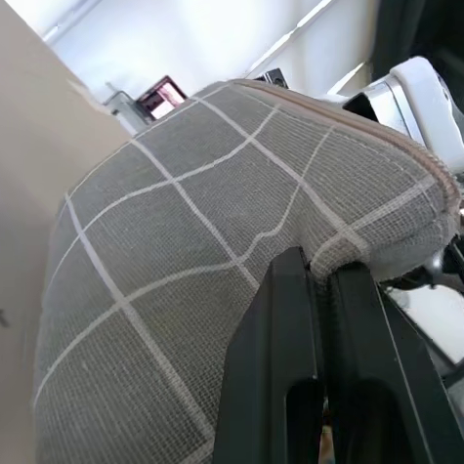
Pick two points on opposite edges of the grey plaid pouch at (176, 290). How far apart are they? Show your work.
Real span ~ 12.4 cm
Edges: (36, 419), (365, 119)
Span in the image = sqrt((365 - 36)**2 + (419 - 119)**2) = 445 px
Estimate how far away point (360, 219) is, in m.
0.085
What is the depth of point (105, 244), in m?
0.133
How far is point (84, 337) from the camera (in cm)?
10.8
